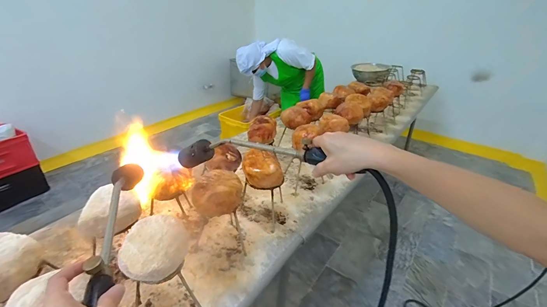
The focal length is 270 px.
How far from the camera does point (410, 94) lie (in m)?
2.454

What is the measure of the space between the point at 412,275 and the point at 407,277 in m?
0.041

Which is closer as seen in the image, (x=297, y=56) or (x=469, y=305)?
(x=469, y=305)

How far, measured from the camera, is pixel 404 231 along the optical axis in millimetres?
2058

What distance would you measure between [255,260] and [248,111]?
223.7 centimetres

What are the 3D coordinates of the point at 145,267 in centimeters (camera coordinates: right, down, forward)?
(-23.8, 21.2, 50.8)

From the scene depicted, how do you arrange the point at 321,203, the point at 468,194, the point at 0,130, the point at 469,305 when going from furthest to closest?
the point at 0,130
the point at 469,305
the point at 321,203
the point at 468,194

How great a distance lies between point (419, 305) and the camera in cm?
148.9

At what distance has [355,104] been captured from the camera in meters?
1.295

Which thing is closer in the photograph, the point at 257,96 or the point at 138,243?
the point at 138,243

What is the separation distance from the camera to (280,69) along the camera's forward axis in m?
2.378

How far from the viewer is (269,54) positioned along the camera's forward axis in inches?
90.40

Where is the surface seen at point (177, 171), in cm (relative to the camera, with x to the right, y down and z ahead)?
(-26.4, 5.0, 74.9)

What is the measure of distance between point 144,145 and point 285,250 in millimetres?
547

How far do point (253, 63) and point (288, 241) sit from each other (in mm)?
1722

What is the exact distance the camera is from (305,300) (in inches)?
57.94

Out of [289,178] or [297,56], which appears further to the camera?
[297,56]

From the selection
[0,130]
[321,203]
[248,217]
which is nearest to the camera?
[248,217]

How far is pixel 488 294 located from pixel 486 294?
0.042ft

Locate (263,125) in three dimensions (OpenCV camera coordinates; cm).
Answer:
(-3.6, -10.5, 103.2)

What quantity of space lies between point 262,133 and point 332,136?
2.090ft

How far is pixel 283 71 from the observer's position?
7.845 feet

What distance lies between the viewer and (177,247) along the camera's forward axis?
0.571m
